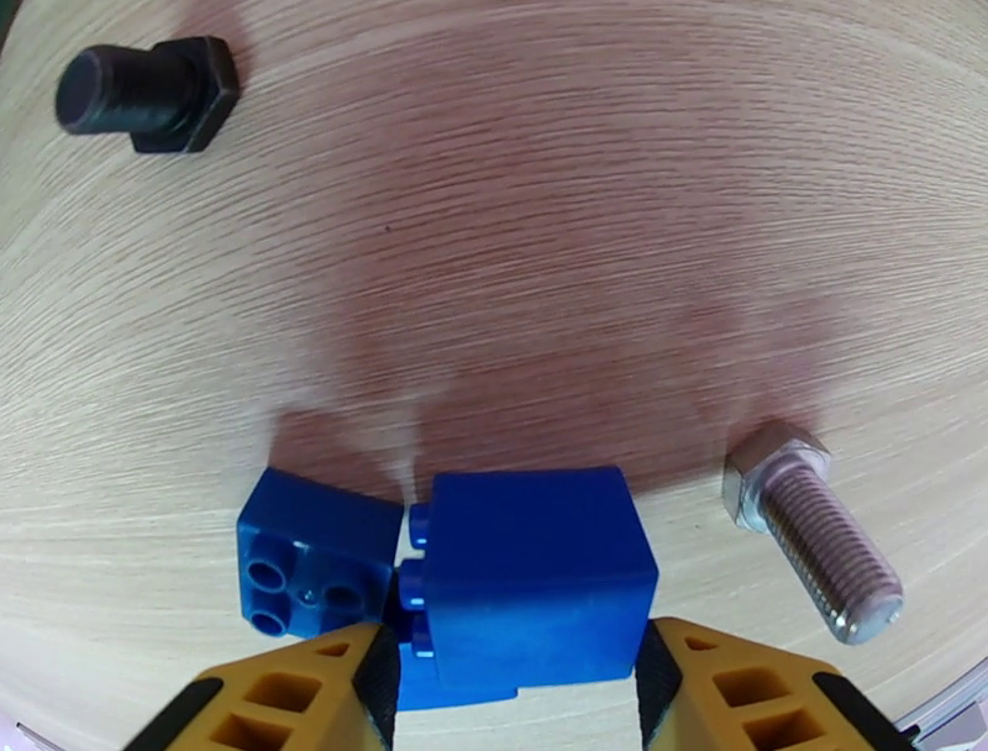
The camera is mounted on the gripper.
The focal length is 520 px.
Operator: If the black bolt located at x=147, y=80 were turned to face toward the silver bolt located at x=814, y=531, which way would it face in the image, left or right?
Robot: right
Operator: Were this image turned on its side clockwise, would the blue brick located at x=531, y=568 be shown below or above the silver bolt located at x=814, y=531?
Robot: above
Operator: Looking from the camera, where would a wedge on the black bolt located at x=147, y=80 stop it from drifting sideways into the blue brick located at x=531, y=568, right or left?
Robot: right
Operator: A robot must accept the correct claim about distance to the camera. Which does it accept: the blue brick located at x=531, y=568 is nearer or the black bolt located at x=147, y=80 is nearer?
Robot: the black bolt is nearer
